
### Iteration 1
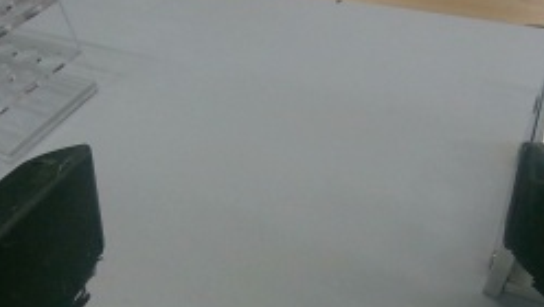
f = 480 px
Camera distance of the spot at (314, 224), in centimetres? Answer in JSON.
{"estimate_cm": 23.3}

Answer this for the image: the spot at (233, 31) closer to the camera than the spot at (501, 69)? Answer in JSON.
{"estimate": false}


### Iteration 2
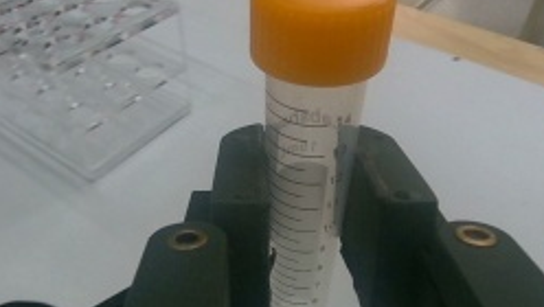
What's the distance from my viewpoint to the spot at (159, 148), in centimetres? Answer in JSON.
{"estimate_cm": 27.9}

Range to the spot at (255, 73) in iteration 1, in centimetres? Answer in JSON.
{"estimate_cm": 33.3}


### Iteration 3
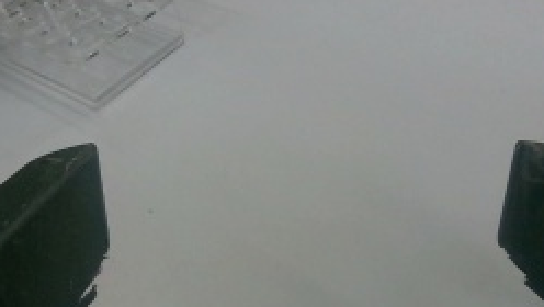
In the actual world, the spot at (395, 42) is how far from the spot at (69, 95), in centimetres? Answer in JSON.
{"estimate_cm": 20.8}

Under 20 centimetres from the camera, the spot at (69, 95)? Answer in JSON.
{"estimate": false}

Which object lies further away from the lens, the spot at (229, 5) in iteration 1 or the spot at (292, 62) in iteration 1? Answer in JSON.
{"estimate": "spot at (229, 5) in iteration 1"}

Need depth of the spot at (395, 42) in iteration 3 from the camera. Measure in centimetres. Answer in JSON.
{"estimate_cm": 30.4}

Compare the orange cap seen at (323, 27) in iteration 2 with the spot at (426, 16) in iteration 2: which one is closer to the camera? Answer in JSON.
{"estimate": "orange cap seen at (323, 27) in iteration 2"}

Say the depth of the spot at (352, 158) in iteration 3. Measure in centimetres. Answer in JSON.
{"estimate_cm": 23.9}

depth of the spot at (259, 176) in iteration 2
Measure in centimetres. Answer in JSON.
{"estimate_cm": 7.5}

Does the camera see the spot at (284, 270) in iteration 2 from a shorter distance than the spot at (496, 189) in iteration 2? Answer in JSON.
{"estimate": true}

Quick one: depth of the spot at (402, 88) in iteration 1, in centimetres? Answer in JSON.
{"estimate_cm": 30.3}

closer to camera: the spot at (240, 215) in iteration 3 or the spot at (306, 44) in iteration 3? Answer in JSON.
{"estimate": "spot at (240, 215) in iteration 3"}

